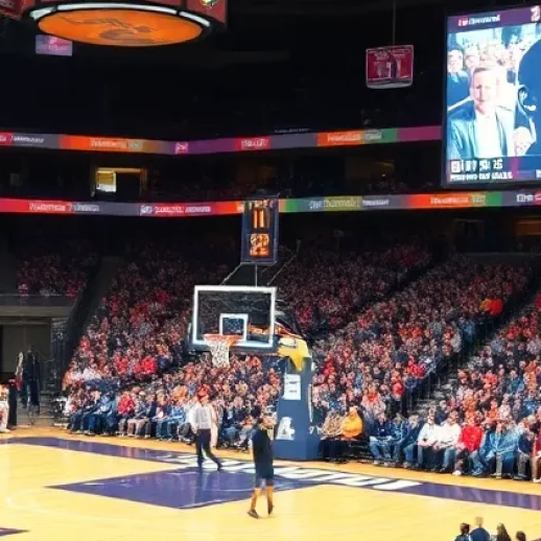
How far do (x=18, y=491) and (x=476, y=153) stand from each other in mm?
9732

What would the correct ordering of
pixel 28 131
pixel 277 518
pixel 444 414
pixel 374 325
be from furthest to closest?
pixel 28 131
pixel 374 325
pixel 444 414
pixel 277 518

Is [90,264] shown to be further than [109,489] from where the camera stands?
Yes

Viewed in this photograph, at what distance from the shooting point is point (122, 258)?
130 feet

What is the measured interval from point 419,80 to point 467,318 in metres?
8.42

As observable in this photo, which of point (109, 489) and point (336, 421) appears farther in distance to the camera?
point (336, 421)

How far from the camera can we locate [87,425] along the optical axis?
101 feet

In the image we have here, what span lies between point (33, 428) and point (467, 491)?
14.1 meters

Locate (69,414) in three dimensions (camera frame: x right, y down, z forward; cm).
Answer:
(-522, 373, 3119)

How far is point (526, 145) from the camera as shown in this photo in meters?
19.7

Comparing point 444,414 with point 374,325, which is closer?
point 444,414

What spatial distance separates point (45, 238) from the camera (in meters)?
40.3

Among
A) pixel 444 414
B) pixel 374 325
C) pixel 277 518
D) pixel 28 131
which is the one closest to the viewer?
pixel 277 518

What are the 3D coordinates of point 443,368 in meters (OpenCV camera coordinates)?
(4.09, 2.31, 28.49)

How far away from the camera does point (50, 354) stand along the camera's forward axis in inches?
1505

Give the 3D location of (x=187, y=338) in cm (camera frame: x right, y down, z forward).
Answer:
(-233, 192, 3377)

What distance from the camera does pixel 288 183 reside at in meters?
36.5

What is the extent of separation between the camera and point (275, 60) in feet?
127

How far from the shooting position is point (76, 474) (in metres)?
23.0

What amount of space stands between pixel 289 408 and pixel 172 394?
4391 millimetres

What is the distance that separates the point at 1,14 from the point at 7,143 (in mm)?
19888

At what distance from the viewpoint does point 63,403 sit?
33.2 meters

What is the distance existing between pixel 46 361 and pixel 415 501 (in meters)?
20.8
